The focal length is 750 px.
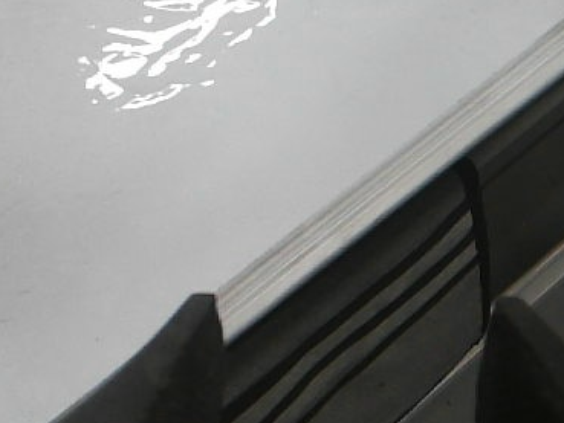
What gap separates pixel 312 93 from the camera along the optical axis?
29.6 centimetres

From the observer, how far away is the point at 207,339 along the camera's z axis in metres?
0.10

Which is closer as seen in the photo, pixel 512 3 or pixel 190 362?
pixel 190 362

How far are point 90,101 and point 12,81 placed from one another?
0.03m

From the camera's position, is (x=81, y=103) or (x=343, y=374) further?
(x=343, y=374)

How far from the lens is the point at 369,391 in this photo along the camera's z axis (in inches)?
22.05

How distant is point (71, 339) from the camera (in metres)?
0.29

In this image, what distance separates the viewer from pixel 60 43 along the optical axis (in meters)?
0.26

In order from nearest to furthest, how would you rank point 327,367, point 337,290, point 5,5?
point 5,5 < point 337,290 < point 327,367

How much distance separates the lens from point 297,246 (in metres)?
0.31

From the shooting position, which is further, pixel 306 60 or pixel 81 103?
pixel 306 60

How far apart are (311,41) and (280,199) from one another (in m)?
0.06

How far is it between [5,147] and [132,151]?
0.04 m

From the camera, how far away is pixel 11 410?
0.29 m

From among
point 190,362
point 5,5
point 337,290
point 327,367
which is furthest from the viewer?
point 327,367

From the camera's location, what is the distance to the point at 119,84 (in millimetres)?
273

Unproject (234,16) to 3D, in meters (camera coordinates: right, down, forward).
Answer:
(-0.018, -0.073, 0.280)

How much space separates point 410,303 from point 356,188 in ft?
0.67

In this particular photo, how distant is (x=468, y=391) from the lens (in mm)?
1093

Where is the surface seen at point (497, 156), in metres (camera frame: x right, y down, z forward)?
(0.133, -0.033, 0.455)

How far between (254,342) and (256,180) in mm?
143

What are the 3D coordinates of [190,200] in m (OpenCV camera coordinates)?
(-0.034, -0.004, 0.290)

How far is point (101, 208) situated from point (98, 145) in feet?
0.07
